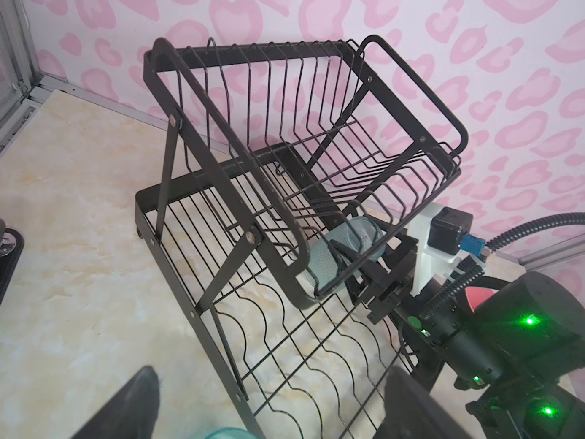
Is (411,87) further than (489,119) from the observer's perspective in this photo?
No

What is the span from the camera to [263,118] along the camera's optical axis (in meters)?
0.51

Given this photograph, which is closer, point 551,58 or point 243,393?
point 243,393

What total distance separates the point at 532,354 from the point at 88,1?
0.63 m

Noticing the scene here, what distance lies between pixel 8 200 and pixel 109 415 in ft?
1.33

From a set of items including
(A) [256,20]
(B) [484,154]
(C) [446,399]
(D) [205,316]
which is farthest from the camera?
(B) [484,154]

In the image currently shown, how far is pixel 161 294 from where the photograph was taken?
35.7 cm

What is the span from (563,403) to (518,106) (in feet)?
1.33

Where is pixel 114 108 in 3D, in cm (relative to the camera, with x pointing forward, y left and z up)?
(47.0, 31.3, 18.2)

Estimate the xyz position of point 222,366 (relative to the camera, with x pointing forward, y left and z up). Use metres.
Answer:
(0.302, 0.078, -0.150)

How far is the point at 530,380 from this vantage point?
264 mm

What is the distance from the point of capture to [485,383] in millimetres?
293

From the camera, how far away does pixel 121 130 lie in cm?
43.9

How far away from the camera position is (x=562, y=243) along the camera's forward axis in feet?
2.52

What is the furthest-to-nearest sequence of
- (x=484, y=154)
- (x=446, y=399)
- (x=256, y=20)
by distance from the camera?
(x=484, y=154), (x=446, y=399), (x=256, y=20)

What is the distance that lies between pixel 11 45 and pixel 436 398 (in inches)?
32.61

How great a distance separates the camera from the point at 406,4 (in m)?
0.38

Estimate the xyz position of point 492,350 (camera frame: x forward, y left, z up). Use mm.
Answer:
(286, -188, -117)

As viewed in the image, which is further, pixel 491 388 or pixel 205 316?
pixel 205 316

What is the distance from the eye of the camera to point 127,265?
0.35 meters

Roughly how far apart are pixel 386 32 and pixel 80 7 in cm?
42.6

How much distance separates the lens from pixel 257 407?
1.091ft

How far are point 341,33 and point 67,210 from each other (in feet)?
1.42
